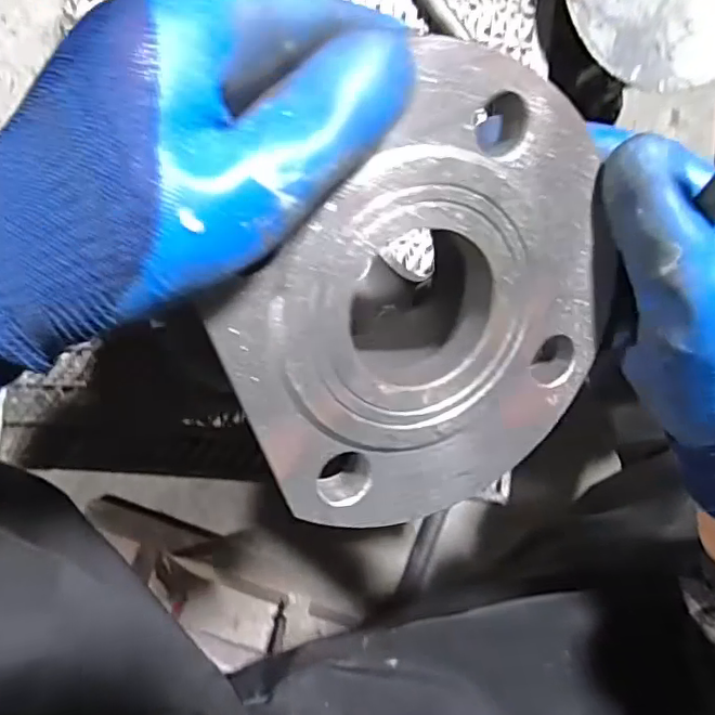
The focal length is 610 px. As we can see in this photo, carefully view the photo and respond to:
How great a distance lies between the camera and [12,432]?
1.368 feet

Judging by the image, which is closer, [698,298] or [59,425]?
[698,298]

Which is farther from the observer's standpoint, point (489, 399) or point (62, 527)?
point (62, 527)

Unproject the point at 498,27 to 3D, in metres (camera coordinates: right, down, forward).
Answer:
(0.116, -0.274, 0.496)

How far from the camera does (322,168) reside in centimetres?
14.2

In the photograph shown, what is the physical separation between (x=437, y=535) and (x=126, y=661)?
1.437 ft

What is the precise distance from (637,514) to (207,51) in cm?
36.8

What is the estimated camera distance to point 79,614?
0.326m

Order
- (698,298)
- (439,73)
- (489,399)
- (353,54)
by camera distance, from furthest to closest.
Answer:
(489,399)
(698,298)
(439,73)
(353,54)

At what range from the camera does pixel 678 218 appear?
194 millimetres

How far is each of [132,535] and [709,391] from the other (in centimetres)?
54.5

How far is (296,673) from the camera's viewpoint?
15.29 inches

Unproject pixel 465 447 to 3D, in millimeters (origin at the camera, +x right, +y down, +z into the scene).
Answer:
(38, 32, 225)

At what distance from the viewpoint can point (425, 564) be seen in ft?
2.327

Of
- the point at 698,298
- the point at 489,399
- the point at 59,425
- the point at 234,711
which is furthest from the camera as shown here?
the point at 59,425

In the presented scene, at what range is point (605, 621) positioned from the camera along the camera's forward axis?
0.340 m

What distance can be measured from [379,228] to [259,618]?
619 mm

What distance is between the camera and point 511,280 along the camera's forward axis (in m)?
0.205

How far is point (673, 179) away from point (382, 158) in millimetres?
92

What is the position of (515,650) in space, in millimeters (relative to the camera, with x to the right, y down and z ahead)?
(87, 164, 364)

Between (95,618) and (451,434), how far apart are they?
241 mm

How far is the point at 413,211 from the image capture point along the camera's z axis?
18.2 cm
